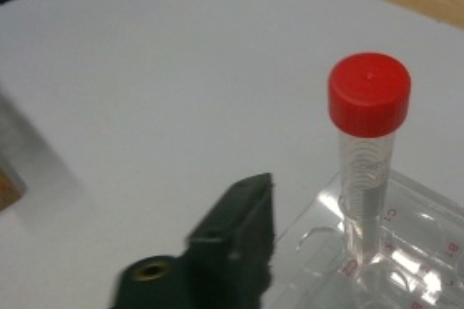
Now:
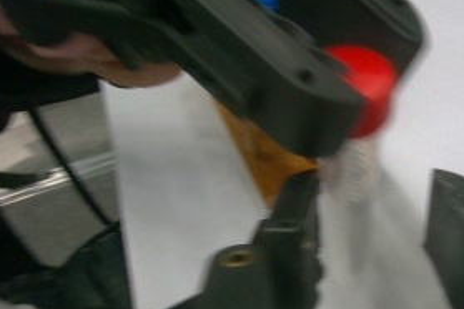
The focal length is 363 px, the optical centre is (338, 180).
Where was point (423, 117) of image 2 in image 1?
[133, 102]
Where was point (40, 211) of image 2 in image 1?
out of view
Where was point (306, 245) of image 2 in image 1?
on the gripper
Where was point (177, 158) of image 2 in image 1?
out of view
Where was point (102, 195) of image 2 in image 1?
out of view
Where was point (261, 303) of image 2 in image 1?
on the gripper
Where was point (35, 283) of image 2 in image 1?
out of view
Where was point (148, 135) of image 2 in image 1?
out of view
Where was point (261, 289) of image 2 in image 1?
on the gripper
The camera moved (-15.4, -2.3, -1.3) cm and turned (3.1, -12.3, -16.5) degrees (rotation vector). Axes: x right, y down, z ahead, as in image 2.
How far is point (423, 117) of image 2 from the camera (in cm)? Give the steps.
Same point in image 1: (133, 102)
Lens distortion: small
With the camera's turn undone = (133, 102) rotated by (-3.1, 12.3, 16.5) degrees = (251, 89)
Shift in x = 251 − 423 = -172 px
Pixels from centre = 251 − 338 = -87 px
Depth = (focal length × move right − pixels from centre × move ahead) ÷ shift = (363 × (-15.4) − (-87) × (-1.3)) ÷ (-172) = (-5590.2 − 113.1) ÷ (-172) = -5703.3 ÷ (-172) = 33.2 cm
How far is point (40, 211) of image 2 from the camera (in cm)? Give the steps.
Same point in image 1: out of view, so can't triangulate
Estimated depth ≈ 106.1 cm
